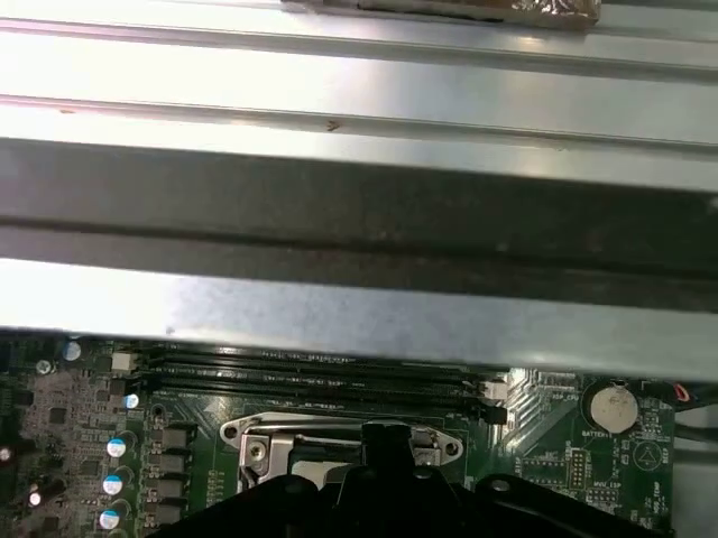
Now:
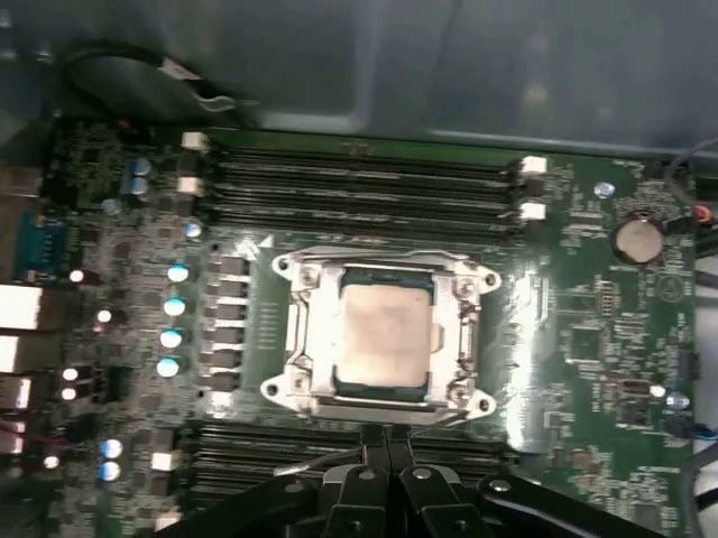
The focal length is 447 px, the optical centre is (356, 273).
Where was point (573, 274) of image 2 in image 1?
[541, 441]
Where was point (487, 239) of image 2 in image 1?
[449, 406]
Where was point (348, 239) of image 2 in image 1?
[300, 404]
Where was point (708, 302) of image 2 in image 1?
[689, 457]
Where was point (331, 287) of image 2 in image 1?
[281, 460]
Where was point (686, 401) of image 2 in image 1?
out of view
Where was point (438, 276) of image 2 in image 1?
hidden
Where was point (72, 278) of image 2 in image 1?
[0, 458]
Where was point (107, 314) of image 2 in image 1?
[38, 497]
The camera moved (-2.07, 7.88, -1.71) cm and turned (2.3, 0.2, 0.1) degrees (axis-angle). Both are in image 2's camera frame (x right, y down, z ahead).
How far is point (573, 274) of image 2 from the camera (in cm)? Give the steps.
In image 1: (541, 441)
Lens distortion: small
With the camera's turn undone = (541, 441) rotated by (-2.3, -0.2, -0.1) degrees = (542, 461)
Parallax in y = 461 - 274 = 187 px
Pixels from centre = 461 - 273 = 188 px
Depth = (focal length × move down - pixels from centre × move ahead) / parallax = (447 × 7.88 - 188 × (-1.71)) / 187 = (3522.36 - (-321.48)) / 187 = 3843.84 / 187 = 20.6 cm
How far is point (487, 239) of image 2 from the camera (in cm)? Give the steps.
In image 1: (449, 406)
Lens distortion: small
With the camera's turn undone = (449, 406) rotated by (-2.3, -0.2, -0.1) degrees = (449, 426)
Parallax in y = 426 - 239 = 187 px
Pixels from centre = 426 - 273 = 153 px
Depth = (focal length × move down - pixels from centre × move ahead) / parallax = (447 × 7.88 - 153 × (-1.71)) / 187 = (3522.36 - (-261.63)) / 187 = 3783.99 / 187 = 20.2 cm
